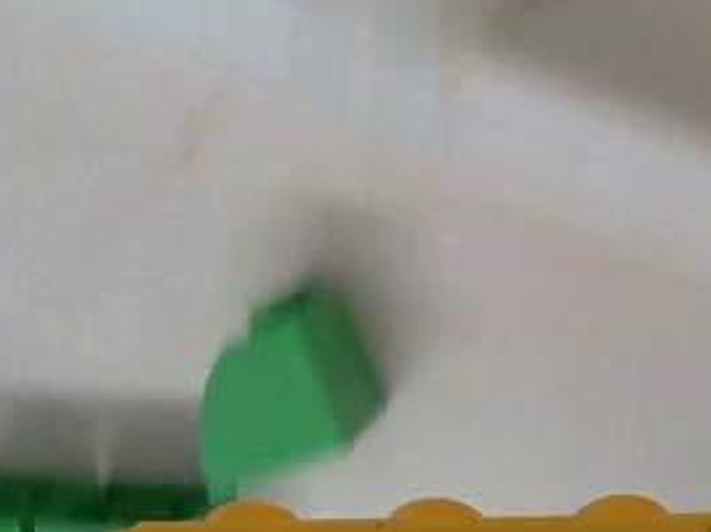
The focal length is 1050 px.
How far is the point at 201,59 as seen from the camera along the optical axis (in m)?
0.239

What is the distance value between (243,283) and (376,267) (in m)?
0.031

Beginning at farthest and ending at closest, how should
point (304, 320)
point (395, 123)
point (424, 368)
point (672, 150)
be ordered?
point (424, 368) → point (304, 320) → point (395, 123) → point (672, 150)

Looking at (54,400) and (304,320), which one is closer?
(304,320)

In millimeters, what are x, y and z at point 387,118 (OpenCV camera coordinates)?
(6, -27, 195)

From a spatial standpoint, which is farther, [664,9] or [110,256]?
[110,256]

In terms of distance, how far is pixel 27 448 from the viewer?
10.51 inches

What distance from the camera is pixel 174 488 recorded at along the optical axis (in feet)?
0.842

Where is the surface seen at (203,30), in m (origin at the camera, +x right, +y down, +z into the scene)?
(-0.029, -0.046, 0.208)

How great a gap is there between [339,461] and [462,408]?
0.032 metres

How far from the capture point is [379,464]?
243 mm

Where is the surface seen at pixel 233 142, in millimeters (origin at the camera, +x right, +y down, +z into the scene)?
(-27, -28, 241)

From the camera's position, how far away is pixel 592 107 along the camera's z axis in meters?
0.177

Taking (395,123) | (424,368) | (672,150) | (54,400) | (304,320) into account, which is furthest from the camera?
(54,400)

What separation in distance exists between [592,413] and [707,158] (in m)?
0.075

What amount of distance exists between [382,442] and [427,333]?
0.028 meters

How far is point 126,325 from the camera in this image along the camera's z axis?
0.255m

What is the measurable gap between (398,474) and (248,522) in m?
0.159

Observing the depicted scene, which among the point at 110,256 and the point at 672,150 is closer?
the point at 672,150

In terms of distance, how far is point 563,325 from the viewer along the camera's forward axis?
226 mm

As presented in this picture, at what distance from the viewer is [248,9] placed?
0.639 ft

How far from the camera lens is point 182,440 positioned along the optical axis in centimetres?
25.5
